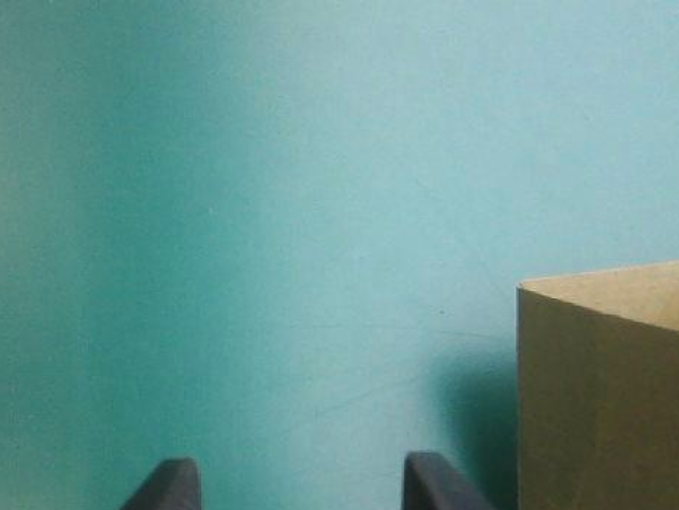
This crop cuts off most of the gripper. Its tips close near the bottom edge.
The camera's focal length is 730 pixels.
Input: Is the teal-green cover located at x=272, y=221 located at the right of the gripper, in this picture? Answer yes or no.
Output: no
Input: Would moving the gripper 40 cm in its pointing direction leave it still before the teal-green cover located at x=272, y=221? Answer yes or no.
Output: no
